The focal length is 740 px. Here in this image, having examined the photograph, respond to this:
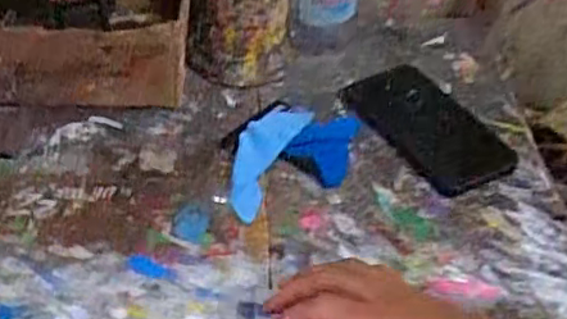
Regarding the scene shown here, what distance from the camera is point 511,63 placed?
0.833m

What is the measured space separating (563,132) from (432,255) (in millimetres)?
266

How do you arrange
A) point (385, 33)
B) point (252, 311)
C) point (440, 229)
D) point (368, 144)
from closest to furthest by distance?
point (252, 311), point (440, 229), point (368, 144), point (385, 33)

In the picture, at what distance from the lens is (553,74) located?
85.5 cm

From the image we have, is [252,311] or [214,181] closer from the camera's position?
[252,311]

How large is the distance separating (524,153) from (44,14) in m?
0.437

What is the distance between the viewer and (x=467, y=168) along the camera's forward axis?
2.095 feet

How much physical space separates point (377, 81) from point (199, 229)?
0.225 meters

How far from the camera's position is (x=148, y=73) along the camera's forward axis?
2.105ft

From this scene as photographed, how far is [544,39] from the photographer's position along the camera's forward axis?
82.5 centimetres

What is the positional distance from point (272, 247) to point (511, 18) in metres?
0.382

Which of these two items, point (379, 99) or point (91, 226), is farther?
point (379, 99)

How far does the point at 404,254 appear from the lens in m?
0.570

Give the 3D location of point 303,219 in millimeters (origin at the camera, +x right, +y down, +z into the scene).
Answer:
(15, 48, 590)

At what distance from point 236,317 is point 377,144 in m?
0.208

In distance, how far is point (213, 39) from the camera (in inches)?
26.14

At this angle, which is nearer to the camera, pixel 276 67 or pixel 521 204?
pixel 521 204

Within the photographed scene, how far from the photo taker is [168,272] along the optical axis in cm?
54.3

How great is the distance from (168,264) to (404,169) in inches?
8.43

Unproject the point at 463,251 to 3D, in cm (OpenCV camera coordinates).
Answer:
(13.2, 7.0, 57.3)

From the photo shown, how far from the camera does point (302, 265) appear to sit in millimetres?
562

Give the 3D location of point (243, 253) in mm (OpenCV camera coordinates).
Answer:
(-31, 71, 564)

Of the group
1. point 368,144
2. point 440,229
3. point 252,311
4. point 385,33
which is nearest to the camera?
point 252,311
